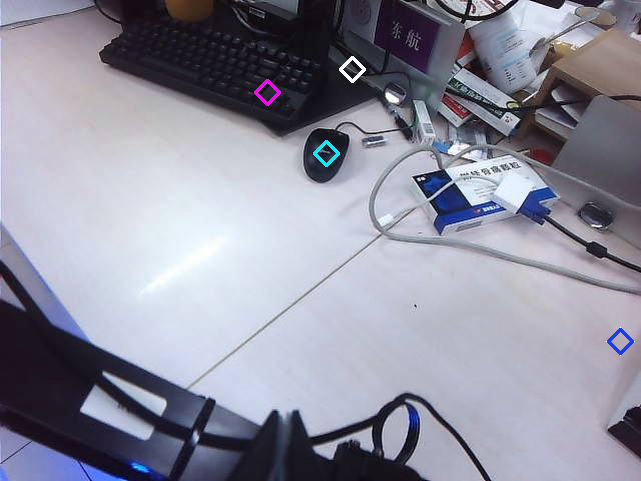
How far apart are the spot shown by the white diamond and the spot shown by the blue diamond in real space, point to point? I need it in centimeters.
I get 57.9 centimeters.
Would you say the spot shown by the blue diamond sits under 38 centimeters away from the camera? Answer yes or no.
No
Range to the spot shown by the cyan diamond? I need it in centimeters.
Around 64.4 centimeters.
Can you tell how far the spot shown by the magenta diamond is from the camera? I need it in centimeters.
About 70.6 centimeters.
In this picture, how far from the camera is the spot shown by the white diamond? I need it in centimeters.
Approximately 80.3 centimeters.
